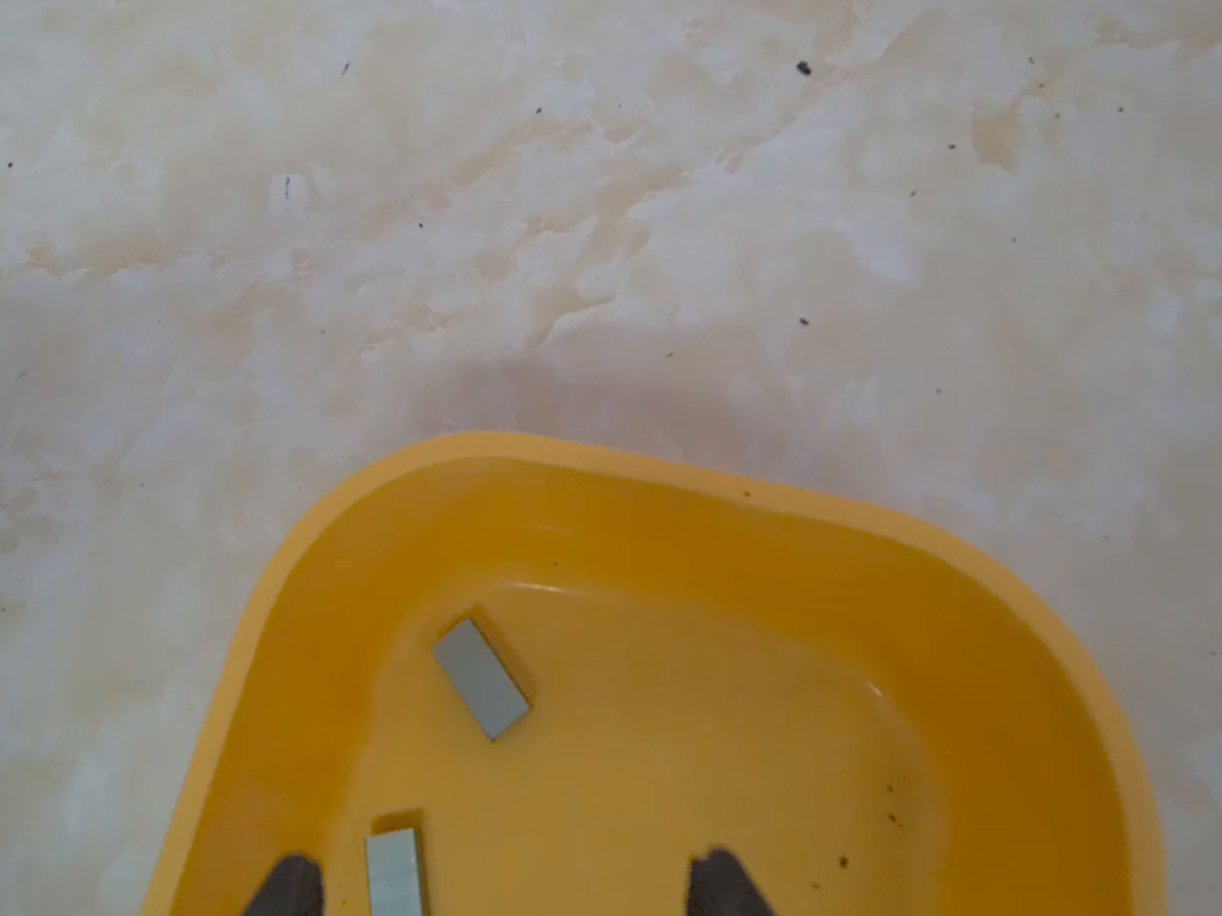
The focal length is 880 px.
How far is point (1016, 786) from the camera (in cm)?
18.3
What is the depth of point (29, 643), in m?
0.247
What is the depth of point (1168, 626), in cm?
21.2
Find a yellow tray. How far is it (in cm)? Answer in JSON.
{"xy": [806, 689], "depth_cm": 21.4}
